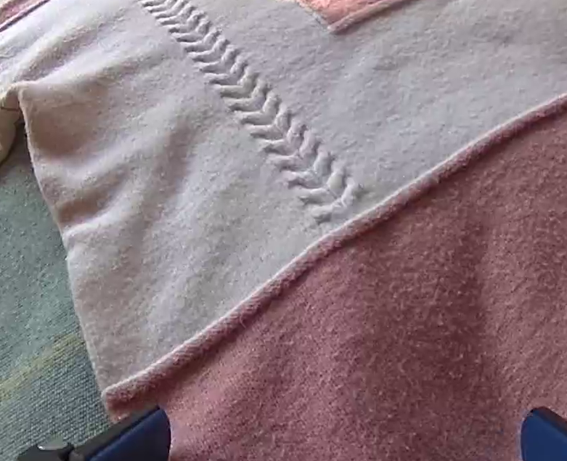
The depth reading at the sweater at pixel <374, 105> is 22.0 centimeters.
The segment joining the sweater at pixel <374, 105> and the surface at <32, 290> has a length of 16.2 centimeters.
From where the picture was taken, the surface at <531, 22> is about 23.3 centimeters away.
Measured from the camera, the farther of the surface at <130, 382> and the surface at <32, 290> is the surface at <32, 290>.
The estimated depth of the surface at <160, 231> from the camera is 20.3 centimeters.
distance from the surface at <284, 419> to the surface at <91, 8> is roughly 28.1 centimeters
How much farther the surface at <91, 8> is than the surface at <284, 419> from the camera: 15.7 centimeters.
